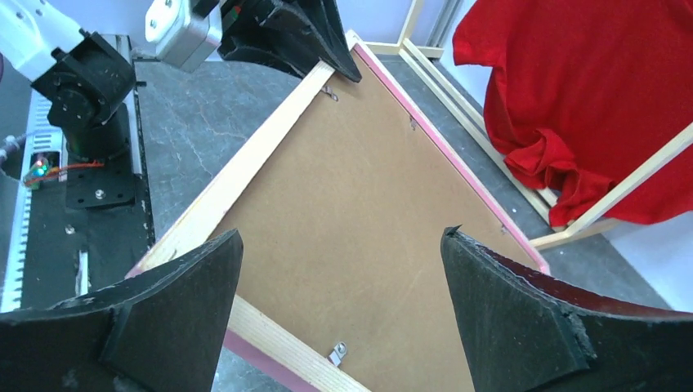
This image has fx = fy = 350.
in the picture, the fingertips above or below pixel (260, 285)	above
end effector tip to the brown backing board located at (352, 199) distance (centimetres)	12.4
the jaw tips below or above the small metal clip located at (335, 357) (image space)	above
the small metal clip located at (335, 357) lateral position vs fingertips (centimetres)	0.4 to the left
